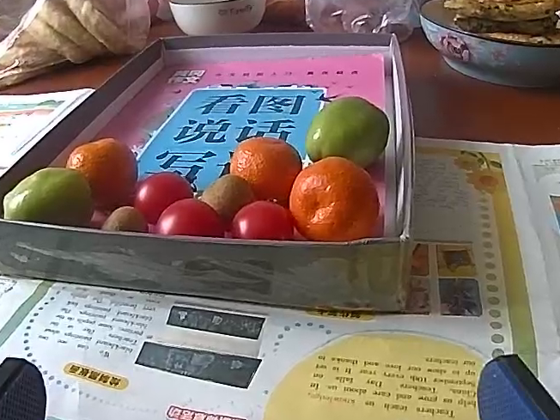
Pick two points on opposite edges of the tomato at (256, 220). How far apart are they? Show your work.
True size ≈ 2.7 cm
Opposite edges: (233, 220), (293, 220)
Size in pixels = 293 - 233 = 60 px
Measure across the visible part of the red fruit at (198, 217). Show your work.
True size ≈ 2.8 cm
Opposite edges: (160, 216), (220, 218)
Size in pixels = √((220 - 160)² + (218 - 216)²) = 60 px
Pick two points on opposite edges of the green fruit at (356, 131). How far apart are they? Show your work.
True size ≈ 4.5 cm
Opposite edges: (310, 126), (388, 135)
Size in pixels = √((388 - 310)² + (135 - 126)²) = 79 px
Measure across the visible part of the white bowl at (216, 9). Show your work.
True size ≈ 10.3 cm
Opposite edges: (171, 10), (265, 6)
Size in pixels = √((265 - 171)² + (10 - 6)²) = 94 px
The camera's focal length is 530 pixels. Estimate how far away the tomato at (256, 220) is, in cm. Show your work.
Distance = focal length · true size / size in pixels = 530 · 2.7 / 60 = 23.9 cm
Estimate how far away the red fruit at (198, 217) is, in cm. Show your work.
Distance = focal length · true size / size in pixels = 530 · 2.8 / 60 = 24.7 cm
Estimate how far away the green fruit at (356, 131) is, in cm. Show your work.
Distance = focal length · true size / size in pixels = 530 · 4.5 / 79 = 30.2 cm
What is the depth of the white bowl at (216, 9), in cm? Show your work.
Distance = focal length · true size / size in pixels = 530 · 10.3 / 94 = 58.1 cm
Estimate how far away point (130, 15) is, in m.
0.57
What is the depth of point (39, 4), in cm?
50.9
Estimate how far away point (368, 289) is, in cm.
21.7
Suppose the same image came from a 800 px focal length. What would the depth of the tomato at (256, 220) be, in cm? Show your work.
Distance = focal length · true size / size in pixels = 800 · 2.7 / 60 = 36.0 cm
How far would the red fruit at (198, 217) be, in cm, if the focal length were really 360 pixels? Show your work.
Distance = focal length · true size / size in pixels = 360 · 2.8 / 60 = 16.8 cm
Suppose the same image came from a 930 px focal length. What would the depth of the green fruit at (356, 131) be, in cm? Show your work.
Distance = focal length · true size / size in pixels = 930 · 4.5 / 79 = 53.0 cm
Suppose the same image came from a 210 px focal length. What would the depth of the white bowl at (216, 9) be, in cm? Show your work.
Distance = focal length · true size / size in pixels = 210 · 10.3 / 94 = 23.0 cm
